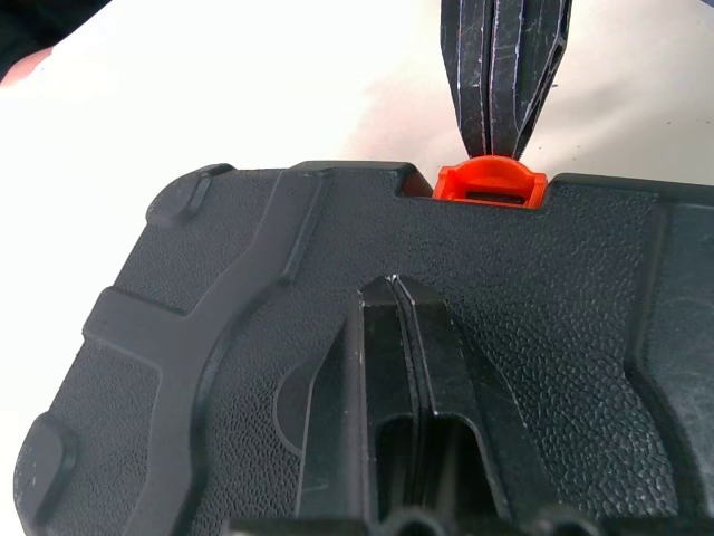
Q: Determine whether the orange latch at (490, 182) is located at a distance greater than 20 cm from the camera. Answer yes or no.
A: No
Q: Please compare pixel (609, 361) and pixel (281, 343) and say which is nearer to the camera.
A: Pixel (609, 361)
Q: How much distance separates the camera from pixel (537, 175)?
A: Approx. 11 cm
